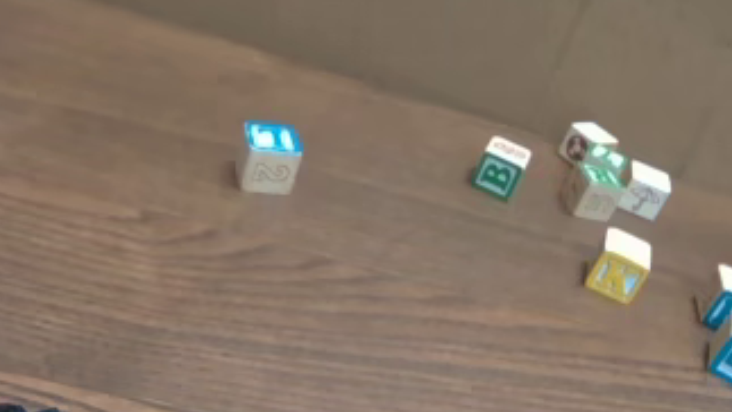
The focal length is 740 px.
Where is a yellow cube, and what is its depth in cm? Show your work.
Position in the image: (622, 265)
Opposite edges: (609, 295), (633, 239)
Size in the image = √((633 - 609)² + (295 - 239)²) = 61 px
Real size ≈ 3.8 cm
Distance from the camera = focal length · real size / size in the image = 740 · 3.8 / 61 = 46.1 cm
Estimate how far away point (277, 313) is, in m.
0.350
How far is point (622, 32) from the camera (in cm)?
60.0
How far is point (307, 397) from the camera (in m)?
0.313
